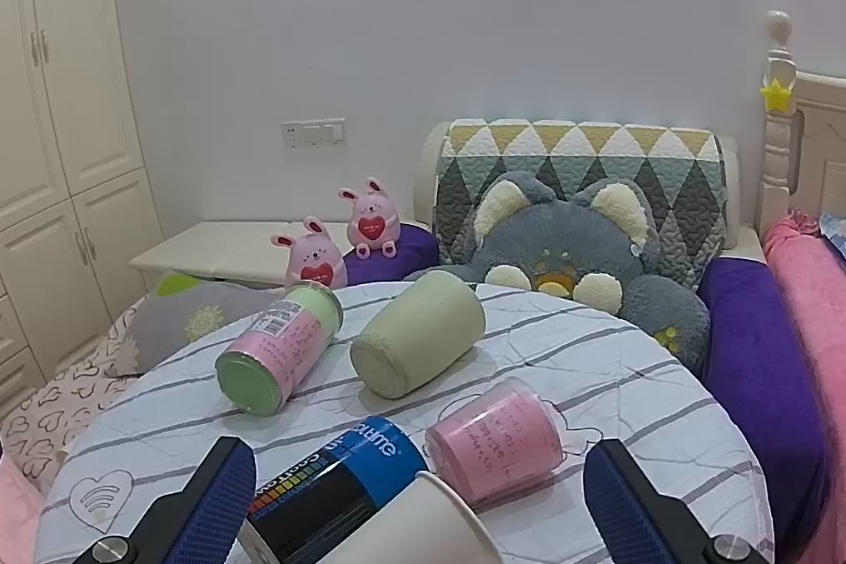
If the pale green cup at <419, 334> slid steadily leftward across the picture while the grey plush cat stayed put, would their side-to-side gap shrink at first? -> no
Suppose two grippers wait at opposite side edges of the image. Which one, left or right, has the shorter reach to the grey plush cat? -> right
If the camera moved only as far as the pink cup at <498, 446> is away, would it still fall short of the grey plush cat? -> yes
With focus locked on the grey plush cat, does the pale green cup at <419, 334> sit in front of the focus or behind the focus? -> in front of the focus
